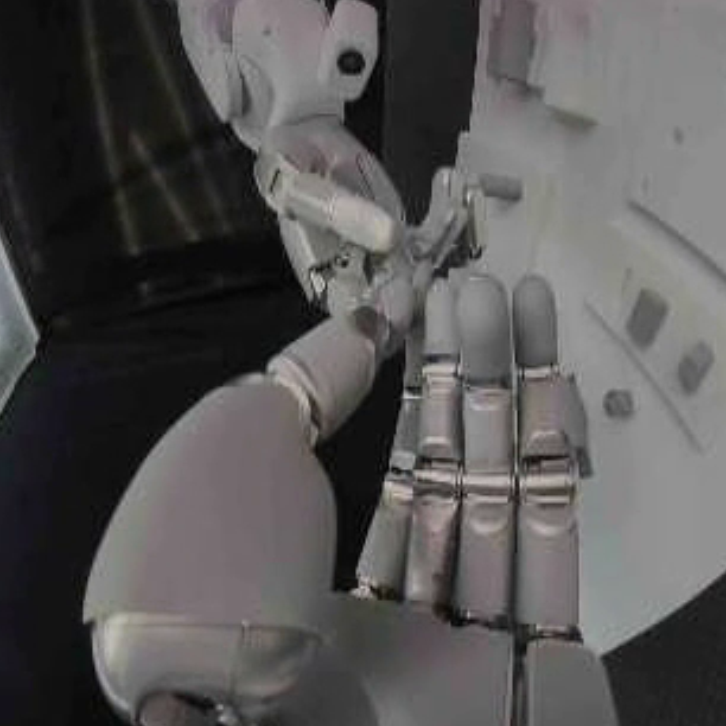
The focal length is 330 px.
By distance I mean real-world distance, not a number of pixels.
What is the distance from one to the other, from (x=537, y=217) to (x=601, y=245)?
0.072m

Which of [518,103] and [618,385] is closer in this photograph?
[618,385]

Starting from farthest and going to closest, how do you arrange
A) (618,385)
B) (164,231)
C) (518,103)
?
(164,231)
(518,103)
(618,385)

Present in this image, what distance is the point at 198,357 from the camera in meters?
1.266

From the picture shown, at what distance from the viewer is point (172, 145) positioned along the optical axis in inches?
44.92

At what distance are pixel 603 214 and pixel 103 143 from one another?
5.722 feet

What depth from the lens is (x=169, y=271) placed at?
57.91 inches

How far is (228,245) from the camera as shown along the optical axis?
1439mm

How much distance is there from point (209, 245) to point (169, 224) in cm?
22.0

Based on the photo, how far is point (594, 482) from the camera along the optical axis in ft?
0.670

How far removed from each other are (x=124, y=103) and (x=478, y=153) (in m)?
1.490

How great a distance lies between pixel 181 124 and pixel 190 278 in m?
0.634

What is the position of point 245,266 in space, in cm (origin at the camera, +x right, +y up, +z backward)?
(-57.6, 39.3, -151.6)

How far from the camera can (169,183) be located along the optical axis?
4.030ft

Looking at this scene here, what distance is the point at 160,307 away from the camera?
5.119 ft

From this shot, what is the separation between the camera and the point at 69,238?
1250 millimetres

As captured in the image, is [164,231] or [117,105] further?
[164,231]

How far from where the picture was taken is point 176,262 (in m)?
1.449

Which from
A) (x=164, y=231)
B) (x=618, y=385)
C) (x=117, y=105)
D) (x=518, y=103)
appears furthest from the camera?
(x=164, y=231)

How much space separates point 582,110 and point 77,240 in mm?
2029

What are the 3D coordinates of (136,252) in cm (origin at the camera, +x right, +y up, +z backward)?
(-114.7, 48.9, -137.7)

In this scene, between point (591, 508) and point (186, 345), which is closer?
point (591, 508)

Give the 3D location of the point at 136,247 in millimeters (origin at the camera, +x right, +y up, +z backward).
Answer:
(-1136, 504, -1363)
